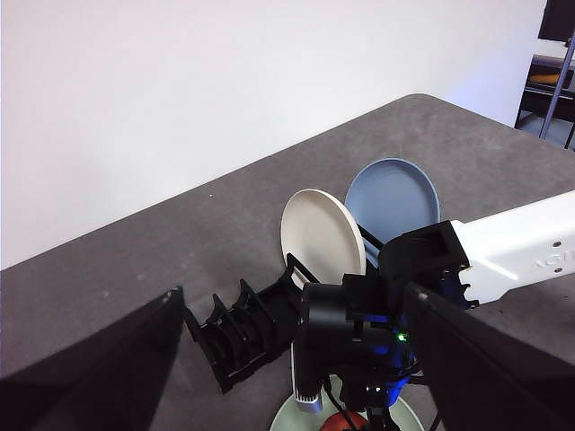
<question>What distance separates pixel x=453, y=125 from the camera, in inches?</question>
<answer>42.9 in.</answer>
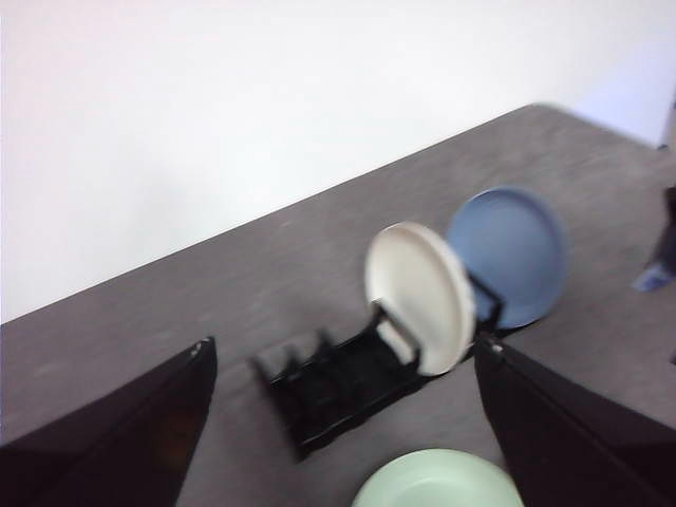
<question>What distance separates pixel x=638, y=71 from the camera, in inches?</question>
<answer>52.4 in.</answer>
